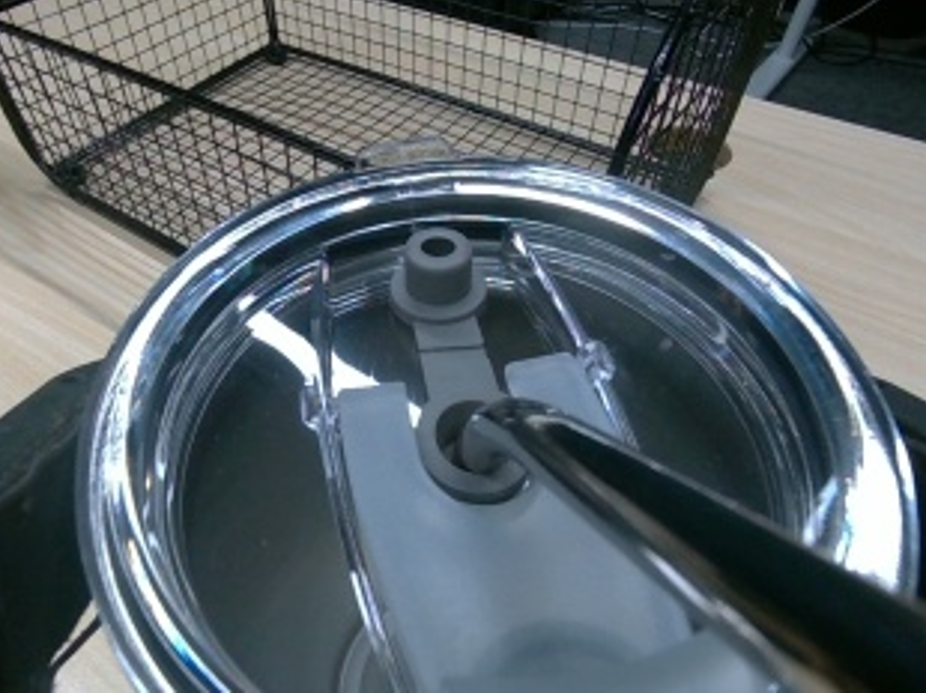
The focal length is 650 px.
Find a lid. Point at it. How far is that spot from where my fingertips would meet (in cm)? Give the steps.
Where the fingertips would meet: at (447, 372), depth: about 11.2 cm
Lid: at (649, 300), depth: about 9.5 cm
Ahead = object depth - fingertip depth = 9.5 - 11.2 = -1.7 cm
Right of the fingertips: about 2.8 cm
Down from the fingertips: about -1.1 cm
Straight-line distance = sqrt(ahead^2 + right^2 + down^2) = sqrt((-1.7)^2 + 2.8^2 + (-1.1)^2) = 3.5 cm
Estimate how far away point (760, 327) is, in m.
0.084
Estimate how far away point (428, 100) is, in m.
0.433
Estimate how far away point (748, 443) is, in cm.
8.4
